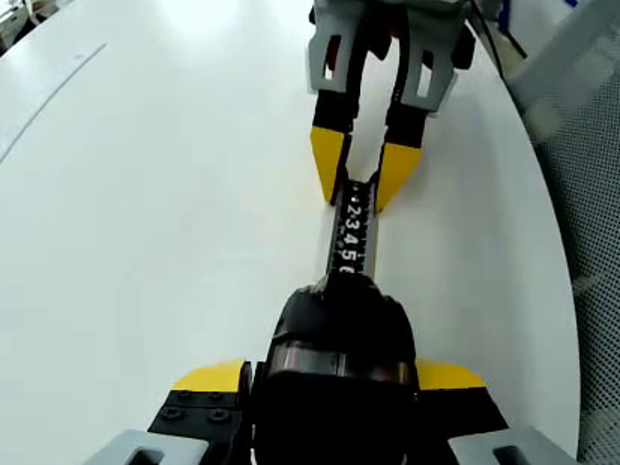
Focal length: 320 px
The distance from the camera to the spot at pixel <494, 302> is 0.162 meters.
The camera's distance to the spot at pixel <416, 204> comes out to 0.199 meters.
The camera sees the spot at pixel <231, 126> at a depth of 0.244 meters.
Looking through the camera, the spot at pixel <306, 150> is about 0.226 meters away.
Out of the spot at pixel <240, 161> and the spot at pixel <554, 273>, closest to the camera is the spot at pixel <554, 273>.
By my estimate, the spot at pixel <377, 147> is 0.224 meters from the camera.
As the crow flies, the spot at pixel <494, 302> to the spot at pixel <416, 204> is 0.081 meters.
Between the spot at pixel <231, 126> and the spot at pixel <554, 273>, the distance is 0.266 meters.
